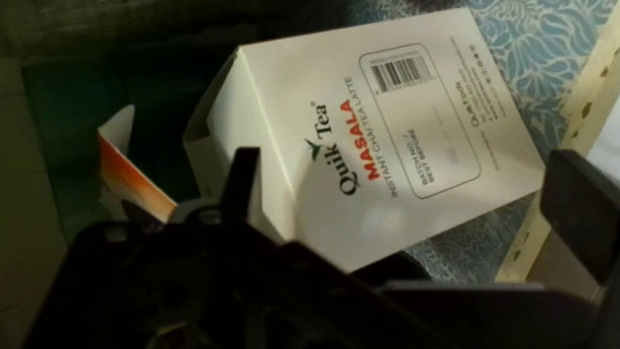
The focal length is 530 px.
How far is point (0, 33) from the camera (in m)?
0.33
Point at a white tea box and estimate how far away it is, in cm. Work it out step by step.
Pixel: (404, 128)
Edges: (307, 35), (399, 251)
Span in the image = sqrt((399 - 307)^2 + (251 - 35)^2) = 235 px
True span: about 9.5 cm
Depth = focal length * true span / span in the image = 530 * 9.5 / 235 = 21.4 cm
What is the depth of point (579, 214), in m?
0.14
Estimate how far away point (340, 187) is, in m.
0.20
